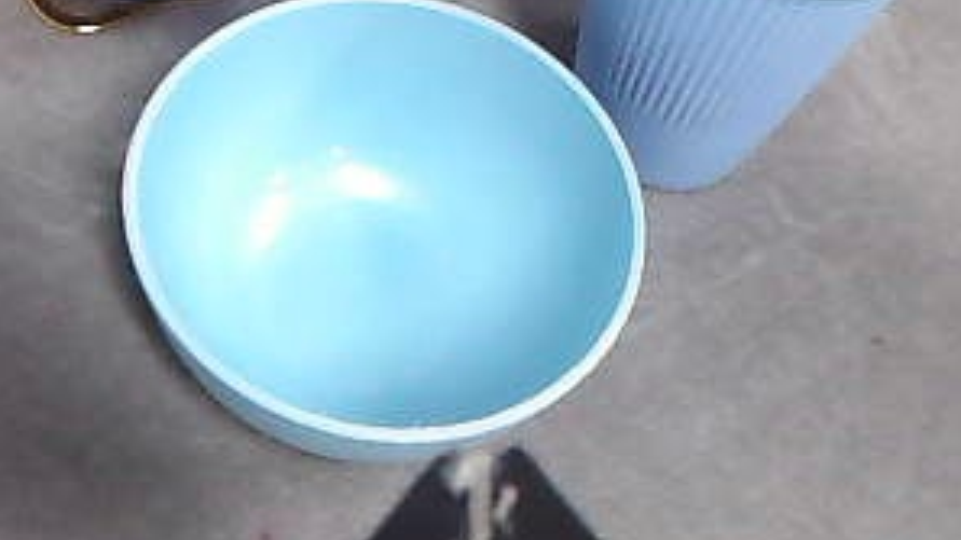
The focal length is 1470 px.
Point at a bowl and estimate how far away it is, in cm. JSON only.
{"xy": [386, 208], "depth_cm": 38.8}
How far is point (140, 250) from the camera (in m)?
0.321
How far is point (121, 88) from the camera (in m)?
0.410
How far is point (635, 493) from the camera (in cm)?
37.1
